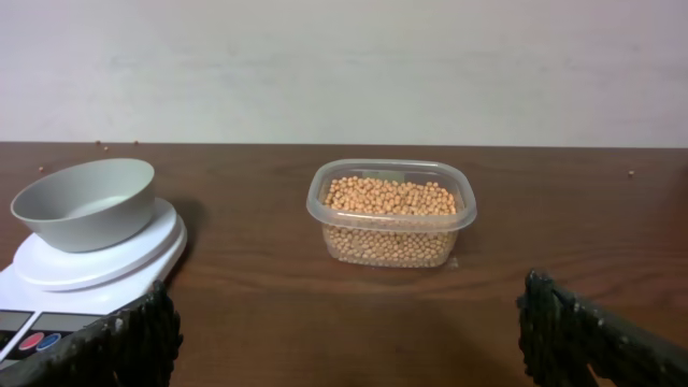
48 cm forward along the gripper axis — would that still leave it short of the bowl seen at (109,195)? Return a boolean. False
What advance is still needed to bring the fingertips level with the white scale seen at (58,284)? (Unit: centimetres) The white scale seen at (58,284): 16.1 cm.
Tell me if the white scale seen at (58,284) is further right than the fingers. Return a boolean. False
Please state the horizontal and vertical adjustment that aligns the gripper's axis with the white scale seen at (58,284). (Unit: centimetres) You'd move 24.1 cm to the left and 12.3 cm down.
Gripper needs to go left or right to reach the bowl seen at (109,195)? Left!
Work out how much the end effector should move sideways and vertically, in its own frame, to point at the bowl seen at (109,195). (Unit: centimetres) The in-plane displacement from the gripper axis to the bowl seen at (109,195) amounts to 26.4 cm to the left and 9.5 cm down.
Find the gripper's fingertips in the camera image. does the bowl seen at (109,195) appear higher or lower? In the camera image, the bowl seen at (109,195) appears higher than the gripper's fingertips.
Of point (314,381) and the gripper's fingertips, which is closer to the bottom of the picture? Point (314,381) is nearer the bottom of the picture than the gripper's fingertips.
